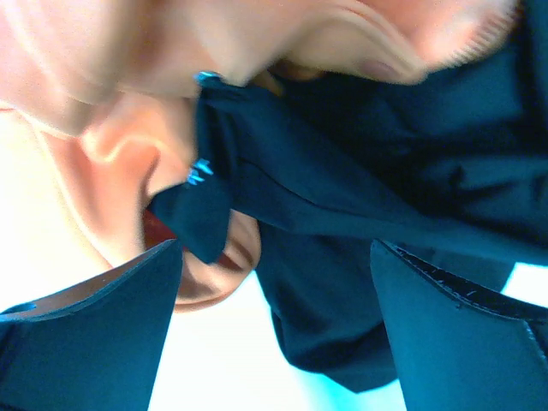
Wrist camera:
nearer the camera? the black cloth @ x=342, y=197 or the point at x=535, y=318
The point at x=535, y=318.
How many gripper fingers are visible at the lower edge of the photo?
Two gripper fingers
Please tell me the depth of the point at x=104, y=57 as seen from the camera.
5.1 in.
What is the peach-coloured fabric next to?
A dark cloth
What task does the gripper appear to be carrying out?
It appears to be handling or sorting pieces of fabric.
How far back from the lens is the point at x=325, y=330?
11.1 in.
